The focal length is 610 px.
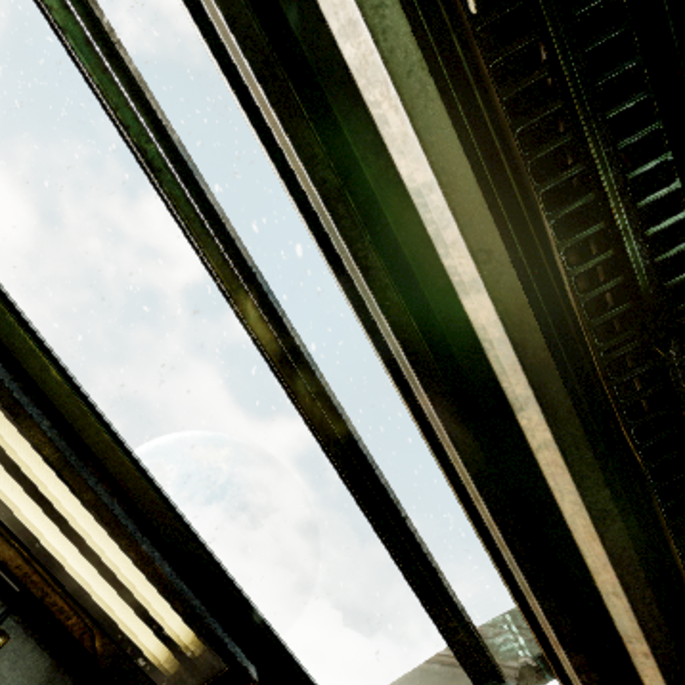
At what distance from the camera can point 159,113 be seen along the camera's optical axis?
1.86 m

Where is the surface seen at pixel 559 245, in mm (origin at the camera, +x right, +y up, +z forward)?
(564, 248, 1600)

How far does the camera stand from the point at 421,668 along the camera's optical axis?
305 centimetres

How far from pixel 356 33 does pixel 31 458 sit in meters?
1.62

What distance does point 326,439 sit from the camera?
231 centimetres

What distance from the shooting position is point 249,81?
1.66 metres

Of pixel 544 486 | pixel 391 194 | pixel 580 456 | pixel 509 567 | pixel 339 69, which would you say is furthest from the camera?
pixel 509 567

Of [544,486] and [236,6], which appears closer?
[236,6]

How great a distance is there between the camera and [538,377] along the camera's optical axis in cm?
176

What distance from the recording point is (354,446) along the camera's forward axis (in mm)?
2304

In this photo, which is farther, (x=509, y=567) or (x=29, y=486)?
(x=509, y=567)

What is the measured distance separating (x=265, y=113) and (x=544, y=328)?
0.95 metres

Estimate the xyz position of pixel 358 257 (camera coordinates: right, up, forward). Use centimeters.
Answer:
(5, 25, 181)

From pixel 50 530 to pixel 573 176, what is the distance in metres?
1.96

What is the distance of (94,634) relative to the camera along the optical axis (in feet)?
7.13

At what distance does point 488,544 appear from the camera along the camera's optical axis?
89.5 inches

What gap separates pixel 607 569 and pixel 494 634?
1.18 metres

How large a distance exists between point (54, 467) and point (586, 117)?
6.38ft

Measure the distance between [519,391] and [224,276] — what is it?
3.36 feet

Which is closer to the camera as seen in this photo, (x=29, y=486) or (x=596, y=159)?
(x=596, y=159)

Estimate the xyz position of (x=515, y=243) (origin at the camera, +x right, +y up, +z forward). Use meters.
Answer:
(0.44, 0.25, 1.58)

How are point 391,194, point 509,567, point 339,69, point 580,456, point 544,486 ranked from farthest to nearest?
point 509,567 > point 544,486 > point 580,456 > point 391,194 > point 339,69

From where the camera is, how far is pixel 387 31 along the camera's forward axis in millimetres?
1430
